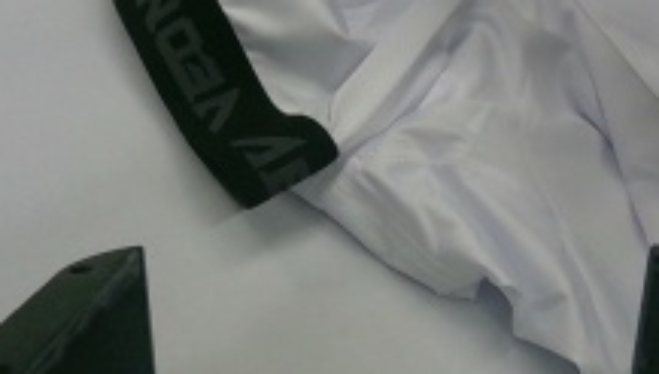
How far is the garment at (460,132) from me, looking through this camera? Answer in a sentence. Measured from the camera, the garment at (460,132) is 27 cm away.
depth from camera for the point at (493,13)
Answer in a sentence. The camera is separated from the point at (493,13) by 36 cm.
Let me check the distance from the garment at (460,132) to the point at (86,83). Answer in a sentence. The 3D distance between the garment at (460,132) and the point at (86,83) comes to 15 cm.
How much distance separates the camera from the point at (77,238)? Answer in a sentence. The camera sees the point at (77,238) at a depth of 21 cm.
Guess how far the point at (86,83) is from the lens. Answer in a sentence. The range from the camera to the point at (86,83) is 25 cm.
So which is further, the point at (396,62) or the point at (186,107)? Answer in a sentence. Of the point at (396,62) and the point at (186,107), the camera is farther from the point at (396,62).
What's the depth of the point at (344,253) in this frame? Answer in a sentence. In camera coordinates, the point at (344,253) has a depth of 23 cm.
